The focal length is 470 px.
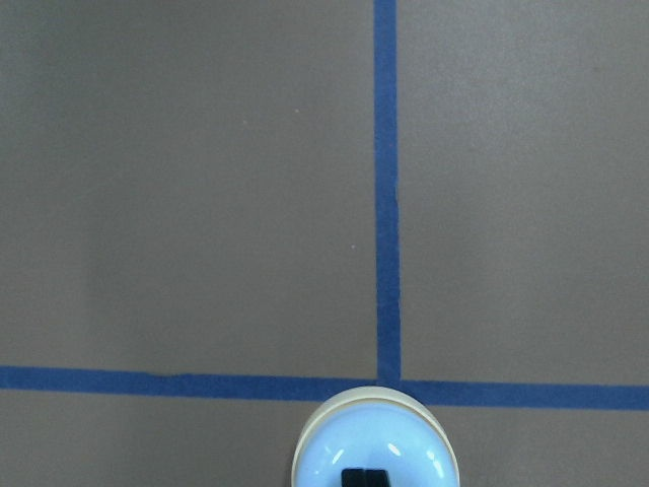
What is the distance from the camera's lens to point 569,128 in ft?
0.663

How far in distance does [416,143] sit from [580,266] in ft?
0.284

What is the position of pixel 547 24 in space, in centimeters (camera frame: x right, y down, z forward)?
(9.8, -9.6, 20.6)

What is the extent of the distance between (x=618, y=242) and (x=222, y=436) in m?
0.187

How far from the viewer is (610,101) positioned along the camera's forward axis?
0.663 feet

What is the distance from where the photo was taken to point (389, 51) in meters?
0.210

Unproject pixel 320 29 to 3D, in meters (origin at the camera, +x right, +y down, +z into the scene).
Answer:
(-0.002, -0.096, 0.212)

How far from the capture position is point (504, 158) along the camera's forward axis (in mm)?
203

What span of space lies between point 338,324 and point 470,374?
59 millimetres

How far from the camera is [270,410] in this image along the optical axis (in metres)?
0.200

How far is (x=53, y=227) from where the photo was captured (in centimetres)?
21.2

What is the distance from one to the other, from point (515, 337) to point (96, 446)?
0.610 feet

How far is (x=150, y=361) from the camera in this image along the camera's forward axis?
0.204 metres

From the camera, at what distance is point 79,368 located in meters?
0.206

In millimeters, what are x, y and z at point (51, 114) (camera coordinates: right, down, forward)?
(-127, -59, 217)

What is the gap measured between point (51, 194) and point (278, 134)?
10.8cm

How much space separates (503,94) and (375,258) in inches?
3.59

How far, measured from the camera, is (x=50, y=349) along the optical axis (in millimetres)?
208
